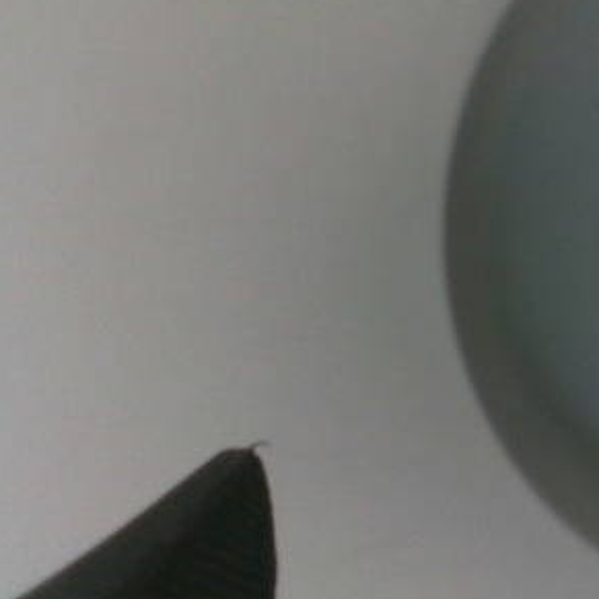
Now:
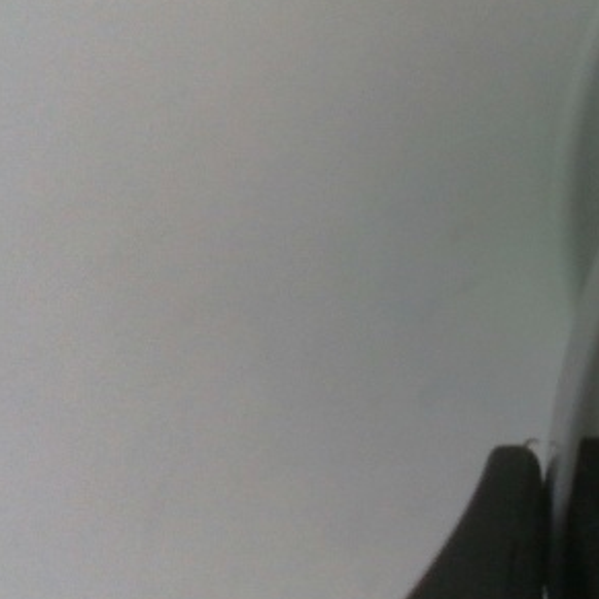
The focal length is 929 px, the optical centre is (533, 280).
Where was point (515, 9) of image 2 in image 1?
out of view
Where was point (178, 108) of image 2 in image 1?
out of view
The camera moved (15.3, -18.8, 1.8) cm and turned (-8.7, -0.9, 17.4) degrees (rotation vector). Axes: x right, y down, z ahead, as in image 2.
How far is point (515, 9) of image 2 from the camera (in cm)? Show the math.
In image 1: out of view, so can't triangulate
Estimated depth ≈ 21.8 cm
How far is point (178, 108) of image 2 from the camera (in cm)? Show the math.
In image 1: out of view, so can't triangulate
Estimated depth ≈ 20.5 cm
